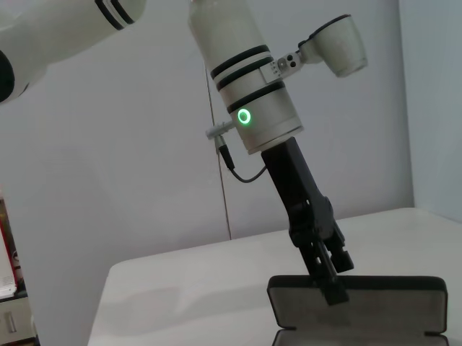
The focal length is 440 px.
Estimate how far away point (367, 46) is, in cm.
78.4
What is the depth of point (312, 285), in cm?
42.1
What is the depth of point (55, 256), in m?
0.768
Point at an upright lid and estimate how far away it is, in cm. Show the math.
Position in the image: (360, 300)
Edge pixels: (273, 309), (446, 310)
Size in the image = sqrt((446 - 273)^2 + (310 - 309)^2) = 173 px
Actual size: about 16.0 cm
Distance = focal length * actual size / size in the image = 440 * 16.0 / 173 = 40.7 cm
